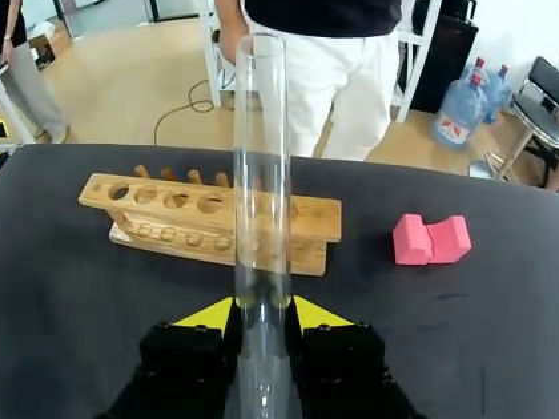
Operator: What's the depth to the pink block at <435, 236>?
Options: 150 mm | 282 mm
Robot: 282 mm
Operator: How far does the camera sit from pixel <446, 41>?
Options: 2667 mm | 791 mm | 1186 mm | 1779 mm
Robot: 1186 mm
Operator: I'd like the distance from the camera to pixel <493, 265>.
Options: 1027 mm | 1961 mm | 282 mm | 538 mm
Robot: 282 mm
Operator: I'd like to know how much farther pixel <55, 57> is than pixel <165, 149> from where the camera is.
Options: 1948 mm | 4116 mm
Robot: 1948 mm
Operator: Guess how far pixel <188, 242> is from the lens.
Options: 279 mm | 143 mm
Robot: 279 mm
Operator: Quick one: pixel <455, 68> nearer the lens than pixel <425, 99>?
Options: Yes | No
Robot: Yes
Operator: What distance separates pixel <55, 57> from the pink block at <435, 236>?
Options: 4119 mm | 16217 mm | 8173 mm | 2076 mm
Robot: 4119 mm
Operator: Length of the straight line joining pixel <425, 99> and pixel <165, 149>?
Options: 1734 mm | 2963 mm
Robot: 1734 mm
